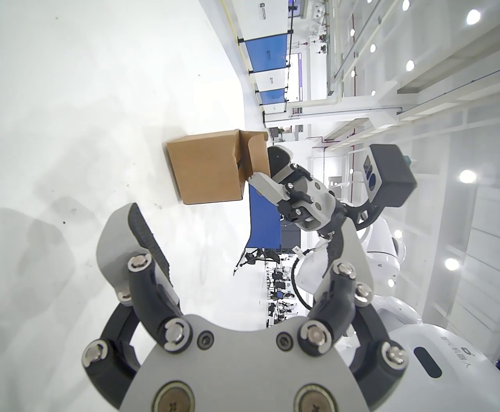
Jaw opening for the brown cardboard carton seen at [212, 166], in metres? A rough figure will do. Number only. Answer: 0.12
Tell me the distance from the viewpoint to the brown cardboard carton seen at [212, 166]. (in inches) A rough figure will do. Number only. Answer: 9
